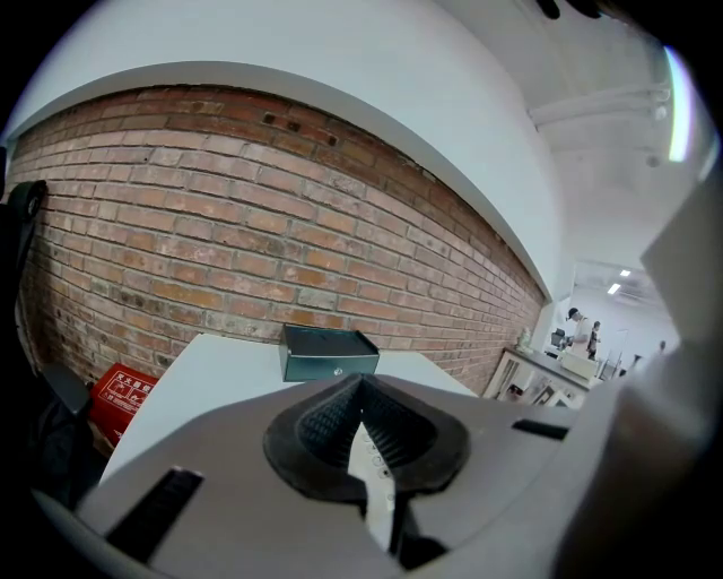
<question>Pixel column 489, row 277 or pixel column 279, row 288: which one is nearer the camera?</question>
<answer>Pixel column 279, row 288.</answer>
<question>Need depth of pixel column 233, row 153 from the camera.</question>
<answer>0.313 m.</answer>
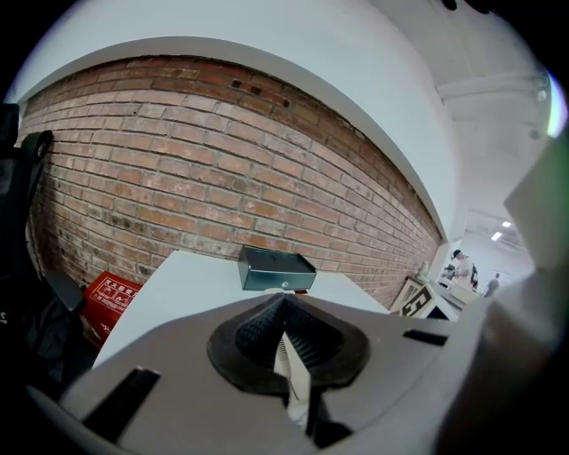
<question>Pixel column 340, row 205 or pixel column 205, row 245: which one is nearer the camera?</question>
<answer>Pixel column 205, row 245.</answer>
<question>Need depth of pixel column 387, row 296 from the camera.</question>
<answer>1.063 m.</answer>
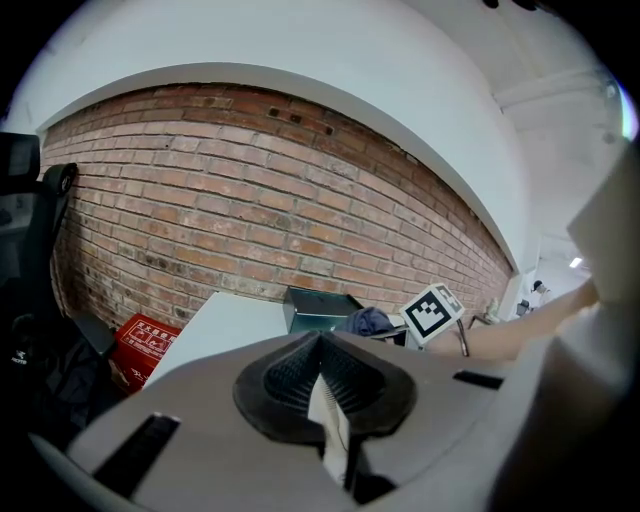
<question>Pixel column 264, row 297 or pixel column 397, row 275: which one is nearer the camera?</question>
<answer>Pixel column 264, row 297.</answer>
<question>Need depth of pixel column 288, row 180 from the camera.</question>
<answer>0.437 m.</answer>
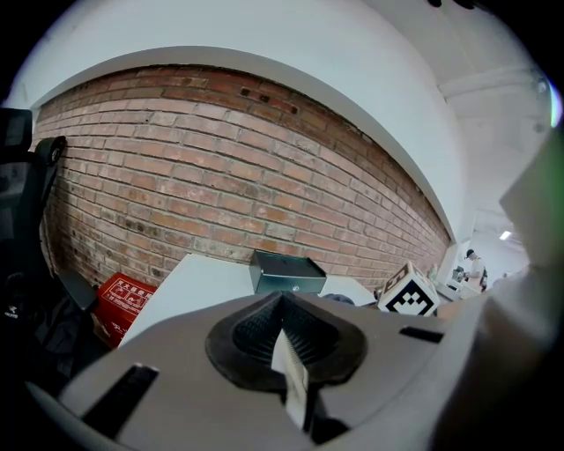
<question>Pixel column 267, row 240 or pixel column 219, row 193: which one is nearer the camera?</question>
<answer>Pixel column 219, row 193.</answer>
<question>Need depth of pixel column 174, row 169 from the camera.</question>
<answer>0.361 m.</answer>
